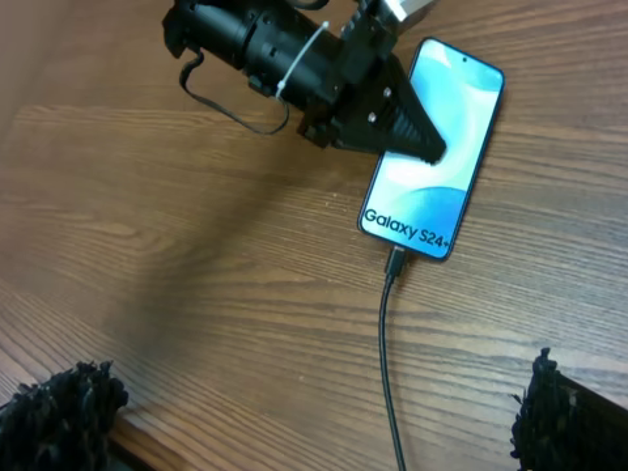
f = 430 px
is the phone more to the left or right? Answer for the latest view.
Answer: right
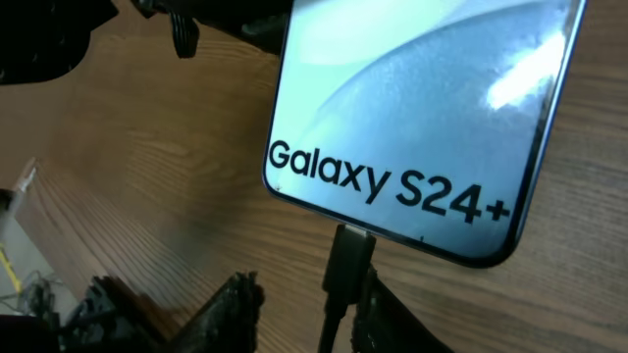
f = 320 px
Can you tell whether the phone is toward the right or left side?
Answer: right
